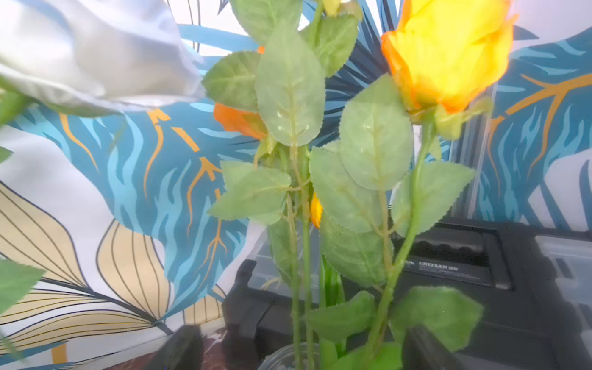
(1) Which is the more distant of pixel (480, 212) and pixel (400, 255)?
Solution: pixel (480, 212)
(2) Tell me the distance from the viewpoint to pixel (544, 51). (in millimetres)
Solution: 338
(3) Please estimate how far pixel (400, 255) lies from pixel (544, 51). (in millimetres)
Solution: 360
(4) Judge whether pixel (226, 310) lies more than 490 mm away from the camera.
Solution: no
